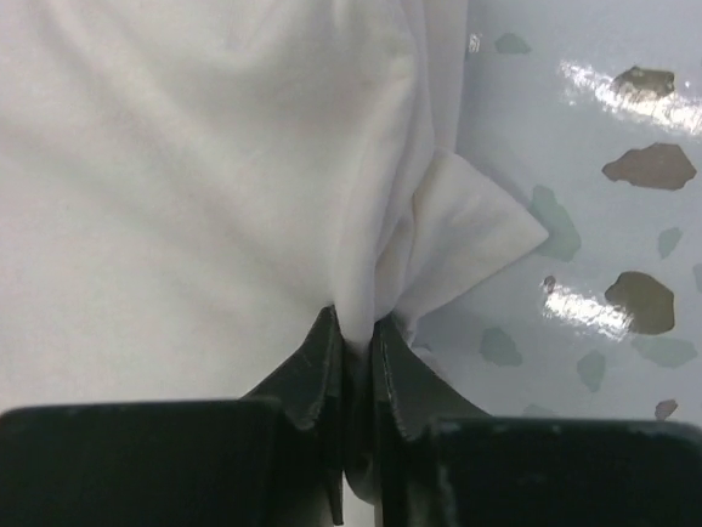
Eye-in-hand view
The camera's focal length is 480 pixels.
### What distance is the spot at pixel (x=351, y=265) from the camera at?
129 millimeters

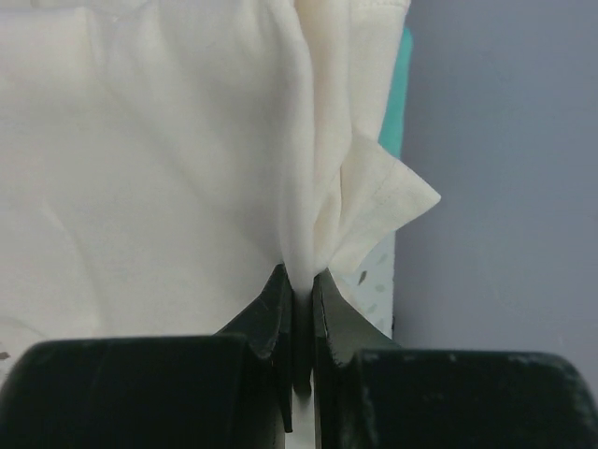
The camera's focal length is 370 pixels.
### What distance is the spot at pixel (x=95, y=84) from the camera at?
182 millimeters

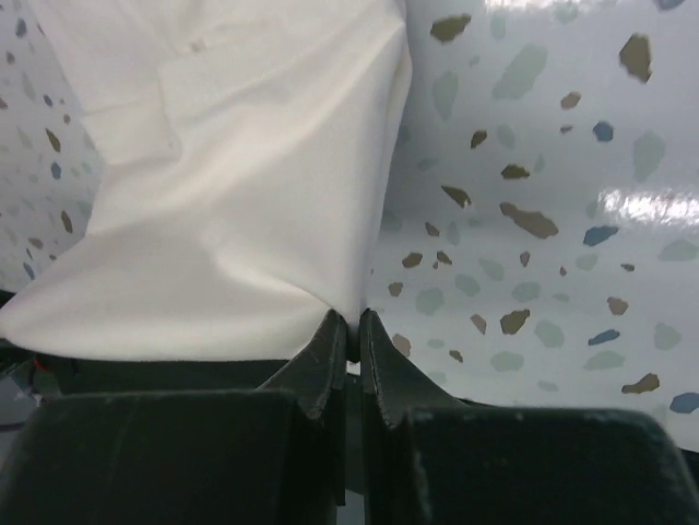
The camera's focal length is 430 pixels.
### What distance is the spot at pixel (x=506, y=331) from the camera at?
250 millimeters

